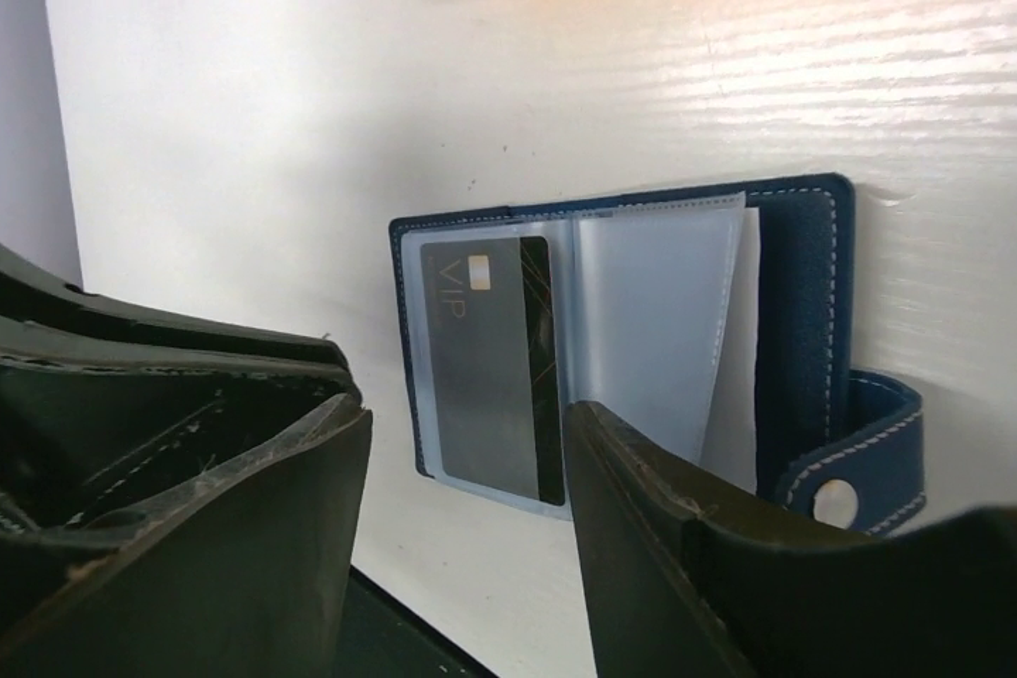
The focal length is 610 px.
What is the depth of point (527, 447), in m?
0.202
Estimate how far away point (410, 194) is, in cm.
23.3
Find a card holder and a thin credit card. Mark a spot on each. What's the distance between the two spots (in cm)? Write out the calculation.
Card holder: pixel (838, 415), depth ≈ 13.4 cm
Thin credit card: pixel (489, 283), depth ≈ 19.9 cm
Gap in the image plane ≈ 8.4 cm
Depth gap = 19.9 − 13.4 = 6.5 cm
Straight-line distance = √(gap in the image plane² + depth gap²) = √(8.4² + 6.5²) = 10.6 cm
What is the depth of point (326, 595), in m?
0.111
